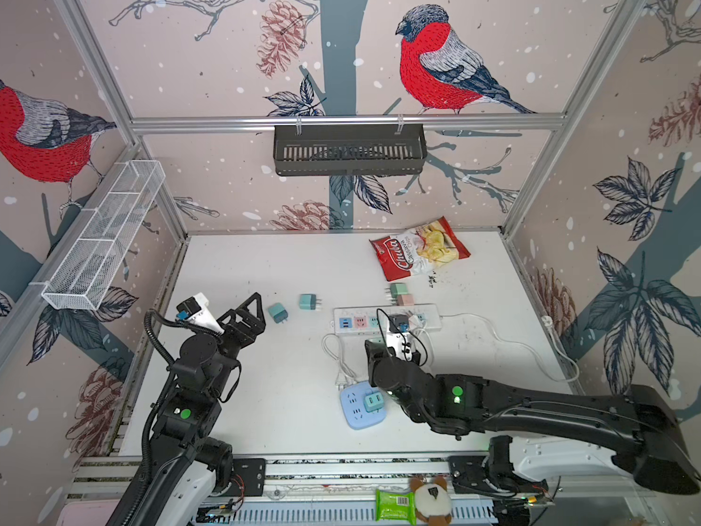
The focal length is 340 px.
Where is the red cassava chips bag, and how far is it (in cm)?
(422, 248), 110.5 cm
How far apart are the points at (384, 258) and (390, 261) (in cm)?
2.3
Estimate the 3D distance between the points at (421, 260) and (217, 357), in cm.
74.7
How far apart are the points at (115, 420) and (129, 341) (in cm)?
20.4
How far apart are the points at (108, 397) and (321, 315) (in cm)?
59.1
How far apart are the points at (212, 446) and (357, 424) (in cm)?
32.5
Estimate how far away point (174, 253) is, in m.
1.25
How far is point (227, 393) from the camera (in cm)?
63.6
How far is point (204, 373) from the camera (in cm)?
54.5
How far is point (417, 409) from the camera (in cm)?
53.0
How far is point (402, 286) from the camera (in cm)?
107.5
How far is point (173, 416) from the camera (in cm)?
54.0
